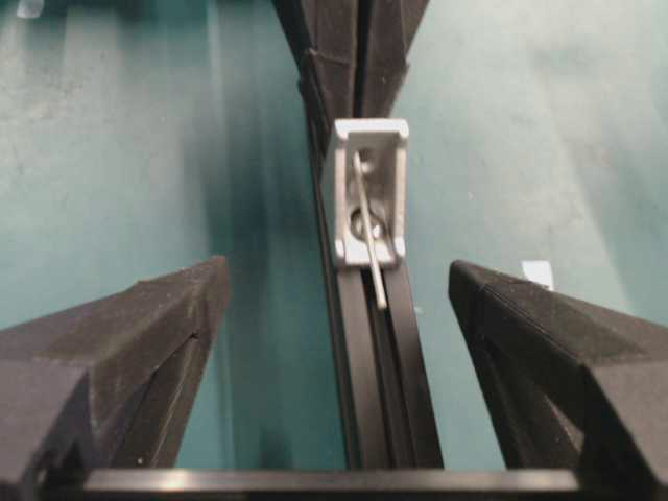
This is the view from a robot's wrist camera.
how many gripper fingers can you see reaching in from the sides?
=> there are two gripper fingers.
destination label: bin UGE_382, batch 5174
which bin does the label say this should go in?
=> it should go in bin UGE_382.
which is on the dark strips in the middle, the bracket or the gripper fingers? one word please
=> bracket
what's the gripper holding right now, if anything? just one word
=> nothing
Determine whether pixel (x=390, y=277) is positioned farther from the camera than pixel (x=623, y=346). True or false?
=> true
